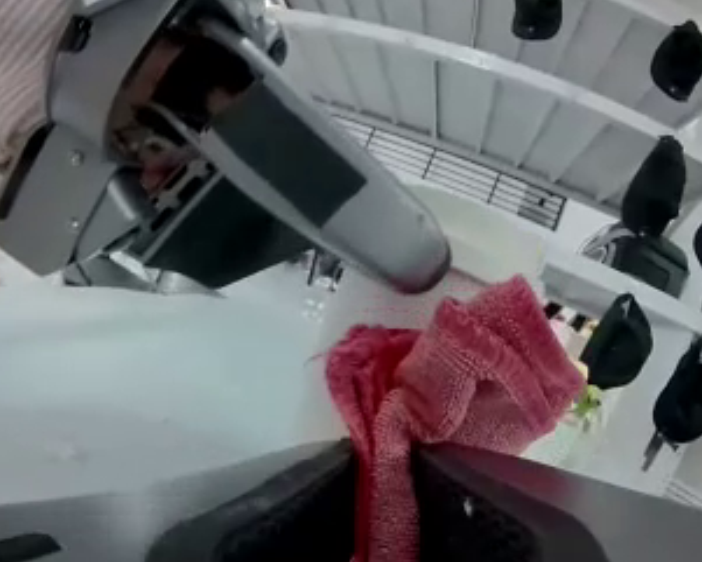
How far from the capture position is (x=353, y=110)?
1478mm

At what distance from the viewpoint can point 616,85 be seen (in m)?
1.043

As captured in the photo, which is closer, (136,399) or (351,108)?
(136,399)

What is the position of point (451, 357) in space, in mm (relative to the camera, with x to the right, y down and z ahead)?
(31, 24, 107)

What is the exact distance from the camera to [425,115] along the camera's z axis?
4.115ft

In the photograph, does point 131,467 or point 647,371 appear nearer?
point 131,467

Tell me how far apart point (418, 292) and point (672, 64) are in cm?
111.3

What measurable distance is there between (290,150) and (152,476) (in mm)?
181

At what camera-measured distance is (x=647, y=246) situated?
820 millimetres

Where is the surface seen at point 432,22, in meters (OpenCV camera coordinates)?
(0.320, -1.076, 1.235)

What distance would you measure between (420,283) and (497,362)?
0.119 ft

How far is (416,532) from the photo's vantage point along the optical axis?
0.098 meters

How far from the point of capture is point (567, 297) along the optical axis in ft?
3.496

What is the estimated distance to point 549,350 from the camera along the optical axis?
0.361 ft

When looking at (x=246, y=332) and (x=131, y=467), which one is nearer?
(x=131, y=467)

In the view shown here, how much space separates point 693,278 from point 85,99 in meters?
1.471

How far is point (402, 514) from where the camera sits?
0.325 feet

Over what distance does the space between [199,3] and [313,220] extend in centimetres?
8.1

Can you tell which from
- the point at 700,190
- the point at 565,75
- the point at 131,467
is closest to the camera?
the point at 131,467

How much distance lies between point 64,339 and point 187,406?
0.371ft

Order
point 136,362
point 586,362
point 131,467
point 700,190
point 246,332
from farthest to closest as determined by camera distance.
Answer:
point 700,190 → point 586,362 → point 246,332 → point 136,362 → point 131,467

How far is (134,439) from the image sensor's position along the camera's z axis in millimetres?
185

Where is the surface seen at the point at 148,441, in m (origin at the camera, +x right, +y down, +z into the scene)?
(-0.123, 0.096, 0.190)
